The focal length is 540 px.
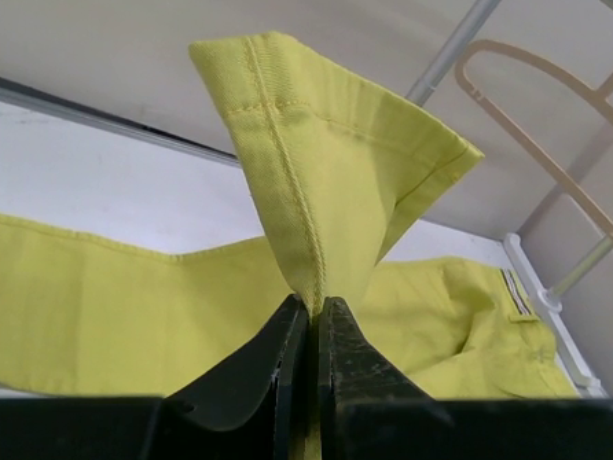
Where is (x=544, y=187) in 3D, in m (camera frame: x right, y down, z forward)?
(0.485, -0.087, 1.070)

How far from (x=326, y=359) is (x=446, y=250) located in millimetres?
893

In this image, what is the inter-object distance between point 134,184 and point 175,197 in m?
0.053

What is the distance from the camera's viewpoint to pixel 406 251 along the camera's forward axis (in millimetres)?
883

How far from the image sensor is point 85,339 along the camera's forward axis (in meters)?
0.486

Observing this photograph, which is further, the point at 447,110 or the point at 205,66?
the point at 447,110

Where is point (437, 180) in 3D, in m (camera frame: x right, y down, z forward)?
(0.045, -0.017, 0.183)

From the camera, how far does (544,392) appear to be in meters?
0.739

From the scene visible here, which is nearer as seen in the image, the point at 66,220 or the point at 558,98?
the point at 66,220

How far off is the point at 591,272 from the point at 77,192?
88.6 cm

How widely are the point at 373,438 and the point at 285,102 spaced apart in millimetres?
116

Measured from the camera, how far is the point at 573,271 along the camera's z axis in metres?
0.905

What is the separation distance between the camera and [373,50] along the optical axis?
2.580 ft

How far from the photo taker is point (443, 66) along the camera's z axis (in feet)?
1.816

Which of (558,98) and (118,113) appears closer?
(118,113)

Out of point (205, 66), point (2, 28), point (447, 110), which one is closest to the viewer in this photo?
point (205, 66)

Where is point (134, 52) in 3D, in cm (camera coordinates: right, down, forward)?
(-22.3, -23.0, 71.6)

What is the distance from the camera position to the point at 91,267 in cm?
55.2

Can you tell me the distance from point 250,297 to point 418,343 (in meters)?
0.246

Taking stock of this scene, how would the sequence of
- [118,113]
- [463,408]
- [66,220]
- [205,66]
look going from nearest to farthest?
[463,408] < [205,66] < [66,220] < [118,113]

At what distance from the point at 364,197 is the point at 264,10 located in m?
0.619

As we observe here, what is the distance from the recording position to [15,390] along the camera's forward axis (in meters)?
0.432

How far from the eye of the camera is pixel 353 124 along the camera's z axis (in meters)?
0.160
